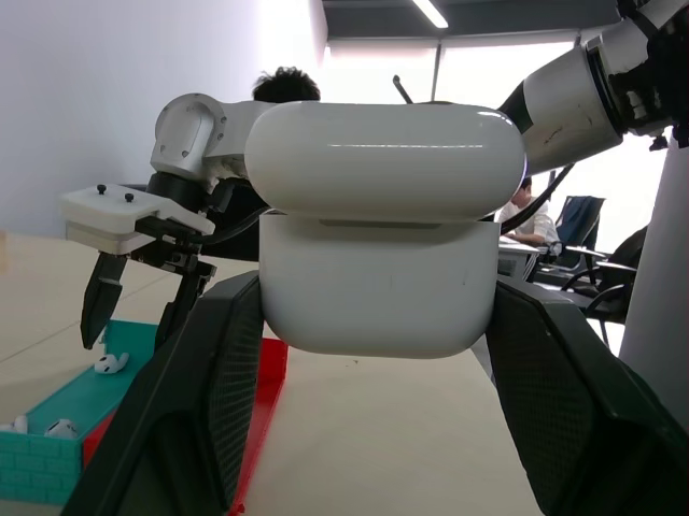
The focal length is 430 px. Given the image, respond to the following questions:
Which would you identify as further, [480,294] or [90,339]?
[90,339]

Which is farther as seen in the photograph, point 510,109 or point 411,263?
point 510,109

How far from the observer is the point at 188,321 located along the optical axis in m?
0.072

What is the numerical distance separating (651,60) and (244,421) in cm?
30.5

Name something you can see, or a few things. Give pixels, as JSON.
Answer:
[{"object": "person", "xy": [284, 84]}]

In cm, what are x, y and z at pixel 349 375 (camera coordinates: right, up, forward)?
(0.6, -11.6, 42.5)

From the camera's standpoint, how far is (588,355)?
0.063 meters

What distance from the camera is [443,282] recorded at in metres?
0.085

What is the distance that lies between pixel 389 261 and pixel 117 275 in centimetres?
26.5

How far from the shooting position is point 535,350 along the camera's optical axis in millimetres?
73

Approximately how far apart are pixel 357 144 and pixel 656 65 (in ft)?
0.895

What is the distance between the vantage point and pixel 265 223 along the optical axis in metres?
0.090

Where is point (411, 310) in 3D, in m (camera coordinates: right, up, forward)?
(0.014, -0.010, 0.087)

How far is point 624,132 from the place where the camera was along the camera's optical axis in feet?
0.917

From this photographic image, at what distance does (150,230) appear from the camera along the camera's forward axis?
25.1cm

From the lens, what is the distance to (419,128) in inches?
2.91

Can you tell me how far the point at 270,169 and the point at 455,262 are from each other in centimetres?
4.0
